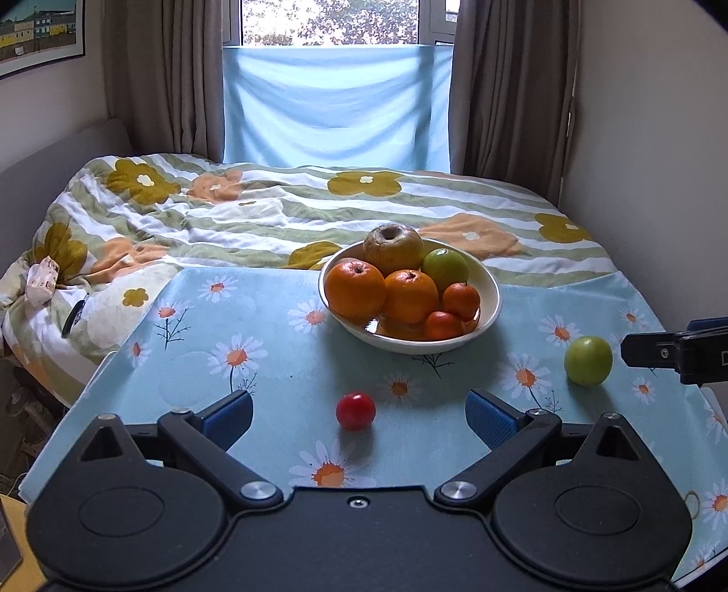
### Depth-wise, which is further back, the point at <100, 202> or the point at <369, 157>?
point at <369, 157>

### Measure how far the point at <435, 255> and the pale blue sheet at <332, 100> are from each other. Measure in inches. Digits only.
54.3

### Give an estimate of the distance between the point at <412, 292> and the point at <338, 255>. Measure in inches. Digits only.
4.6

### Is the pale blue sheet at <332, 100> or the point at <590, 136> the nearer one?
point at <590, 136>

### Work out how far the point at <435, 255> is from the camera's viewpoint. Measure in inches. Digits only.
14.2

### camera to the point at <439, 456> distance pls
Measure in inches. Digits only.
9.5

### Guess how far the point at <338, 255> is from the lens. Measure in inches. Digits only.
15.5

